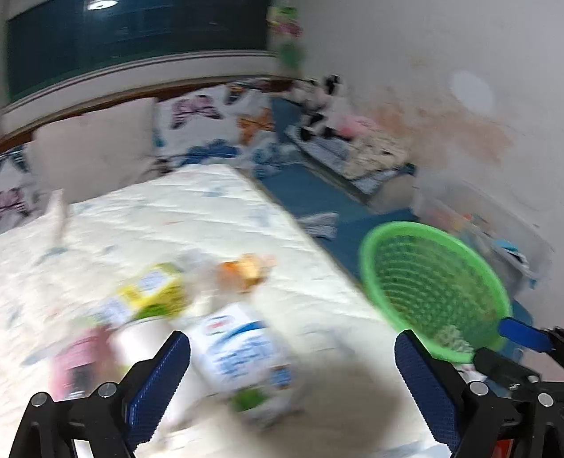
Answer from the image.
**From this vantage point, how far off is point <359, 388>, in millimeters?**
220 millimeters

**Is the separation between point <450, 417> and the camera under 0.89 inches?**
no

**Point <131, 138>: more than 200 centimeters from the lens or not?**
no

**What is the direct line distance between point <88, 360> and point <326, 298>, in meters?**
0.257 meters

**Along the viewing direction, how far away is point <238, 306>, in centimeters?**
24.2 centimeters

